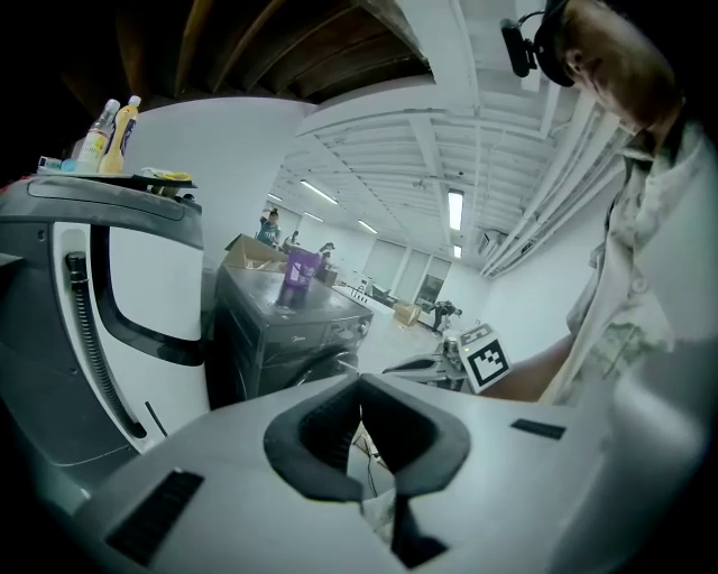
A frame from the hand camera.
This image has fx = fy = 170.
The Euclidean distance from the washing machine at 282,324 to point 462,285 measures 207.7 in.
Out of point 217,247 and point 305,323, the one further from the camera is point 217,247.
Point 407,353 sits deeper in the scene than point 478,149, by 78.0 in.
Of point 347,307 and the washing machine at 282,324, the one sitting further away is point 347,307.
Point 421,322 is at a depth of 204.5 in.
The camera is separated from point 462,285 by 178.7 in.
As the crow flies, point 407,353 to point 421,322 is 95.3 in.
